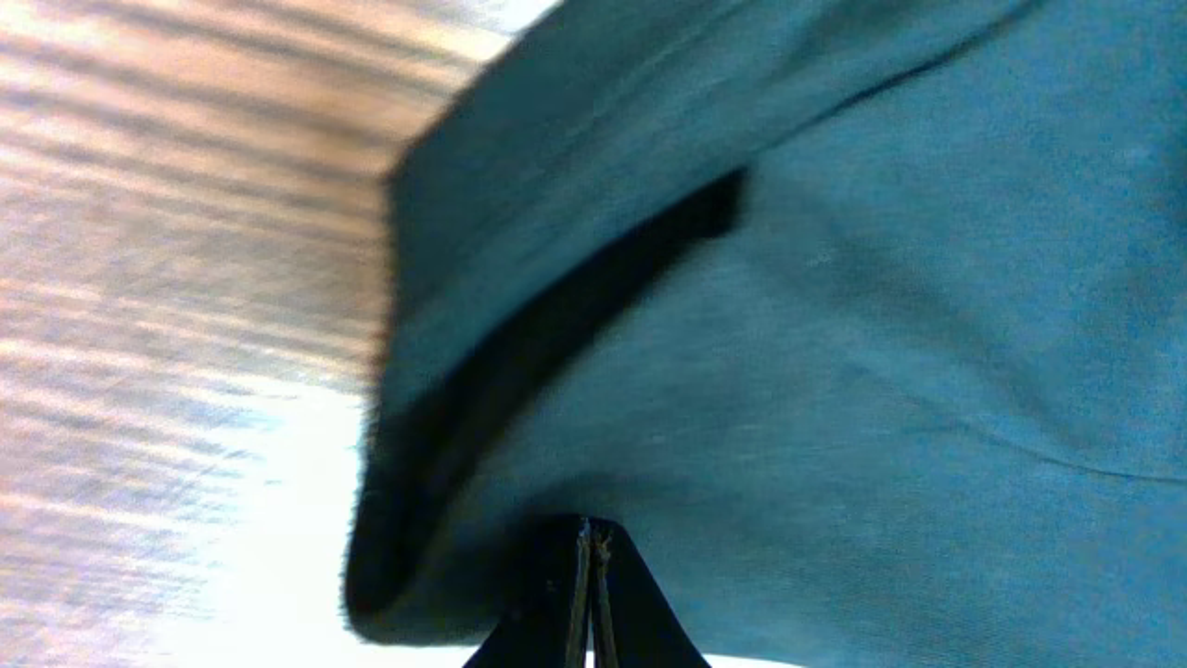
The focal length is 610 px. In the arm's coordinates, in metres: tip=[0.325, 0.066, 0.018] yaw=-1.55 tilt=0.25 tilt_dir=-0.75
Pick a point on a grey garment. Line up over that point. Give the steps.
Grey garment: at (867, 425)
Going straight down, the gripper lands at: (568, 475)
Offset right in the picture ≈ 0.066 m
Offset up in the picture ≈ 0.005 m
Picture right, in the arm's axes = (cos(yaw), sin(yaw)) = (cos(-1.55), sin(-1.55)) = (0.021, -1.000)
Picture up, in the arm's axes = (-sin(yaw), cos(yaw)) = (1.000, 0.021)
Move = offset right · picture right + offset up · picture up = 0.066 · (0.021, -1.000) + 0.005 · (1.000, 0.021) = (0.006, -0.066) m
Goal = tip + move = (0.325, 0.066) + (0.006, -0.066) = (0.331, 0.000) m
Length of the move = √(0.006² + (-0.066)²) = 0.066 m
Lined up before the move (within 0.02 m)? 0.066 ≥ 0.02, so no
